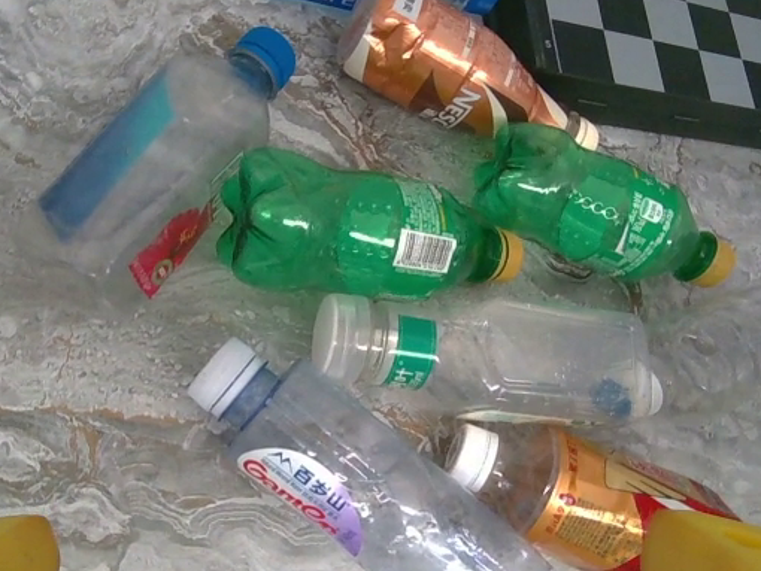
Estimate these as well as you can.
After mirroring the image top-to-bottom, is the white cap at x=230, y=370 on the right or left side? Left.
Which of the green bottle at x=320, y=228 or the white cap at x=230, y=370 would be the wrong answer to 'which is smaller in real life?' The green bottle.
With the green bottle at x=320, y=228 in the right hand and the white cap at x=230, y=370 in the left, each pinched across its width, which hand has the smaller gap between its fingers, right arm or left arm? Left arm.
